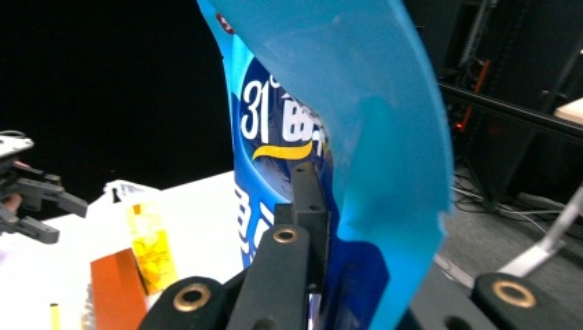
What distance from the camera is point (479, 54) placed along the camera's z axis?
5.572 feet

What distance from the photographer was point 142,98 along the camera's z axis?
3.297 ft

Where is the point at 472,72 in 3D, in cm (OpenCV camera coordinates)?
(105.0, -53.9, 172.0)

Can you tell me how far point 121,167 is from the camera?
107.3 centimetres

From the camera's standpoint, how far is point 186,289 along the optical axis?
0.06 metres

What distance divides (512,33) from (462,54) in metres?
0.25

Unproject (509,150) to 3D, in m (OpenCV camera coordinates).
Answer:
(1.033, -0.069, 1.403)

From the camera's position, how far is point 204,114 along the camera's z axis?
3.805 feet

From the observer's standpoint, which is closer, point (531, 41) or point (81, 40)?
point (81, 40)

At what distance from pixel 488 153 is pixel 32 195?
185.7 cm

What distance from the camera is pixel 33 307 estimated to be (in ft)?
1.24

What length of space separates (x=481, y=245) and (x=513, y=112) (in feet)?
2.75

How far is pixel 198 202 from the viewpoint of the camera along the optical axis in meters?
0.56

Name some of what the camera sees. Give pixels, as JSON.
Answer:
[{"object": "pouch", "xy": [344, 103]}]

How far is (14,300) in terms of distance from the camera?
1.256 feet

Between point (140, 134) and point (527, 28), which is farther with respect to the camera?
point (527, 28)

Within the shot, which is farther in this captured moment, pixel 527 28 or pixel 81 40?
pixel 527 28

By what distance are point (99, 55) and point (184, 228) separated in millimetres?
690
